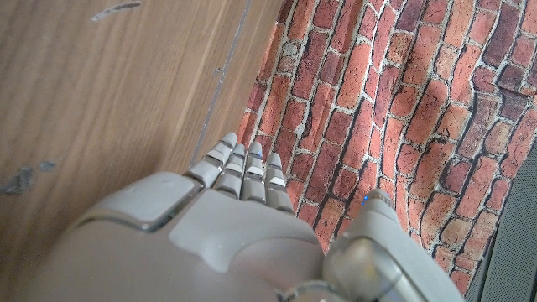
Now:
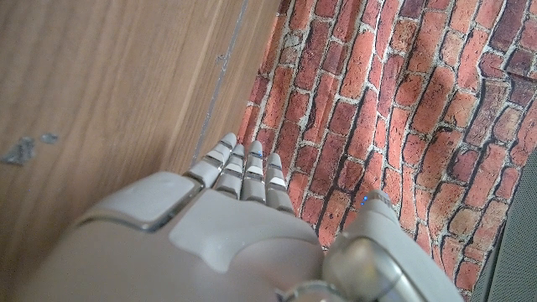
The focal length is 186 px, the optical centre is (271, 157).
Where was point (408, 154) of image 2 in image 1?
[402, 164]
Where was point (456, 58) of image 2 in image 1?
[450, 71]
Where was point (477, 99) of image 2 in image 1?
[469, 112]
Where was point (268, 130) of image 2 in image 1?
[264, 137]
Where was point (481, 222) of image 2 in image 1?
[472, 232]
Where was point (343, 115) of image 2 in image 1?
[339, 124]
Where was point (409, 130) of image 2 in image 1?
[404, 140]
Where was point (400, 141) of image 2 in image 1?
[394, 151]
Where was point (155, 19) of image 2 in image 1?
[153, 44]
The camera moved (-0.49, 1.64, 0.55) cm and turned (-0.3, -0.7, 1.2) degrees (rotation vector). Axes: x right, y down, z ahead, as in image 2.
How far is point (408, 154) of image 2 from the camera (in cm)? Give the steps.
Match in image 1: (402, 164)
Lens distortion: small
Without the rotation = (402, 164) rotated by (0.3, 0.7, -1.2) degrees = (406, 160)
Parallax in y = 160 − 154 = 6 px, too small to triangulate
Depth by eye ≈ 59.5 cm
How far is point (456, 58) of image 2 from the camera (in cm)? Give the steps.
Match in image 1: (450, 71)
Lens distortion: small, but non-square pixels can throw off triangulation
Depth by eye ≈ 54.4 cm
